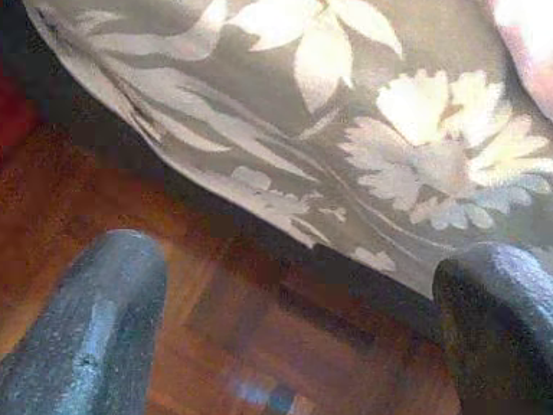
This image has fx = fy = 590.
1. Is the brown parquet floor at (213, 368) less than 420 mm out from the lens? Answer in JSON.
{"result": false}
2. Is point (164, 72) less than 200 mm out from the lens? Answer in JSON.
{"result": false}
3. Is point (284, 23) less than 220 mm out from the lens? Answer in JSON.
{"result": false}
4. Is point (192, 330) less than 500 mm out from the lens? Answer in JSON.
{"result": false}
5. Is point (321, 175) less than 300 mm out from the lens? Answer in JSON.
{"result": false}
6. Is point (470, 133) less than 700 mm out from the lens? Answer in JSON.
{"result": true}
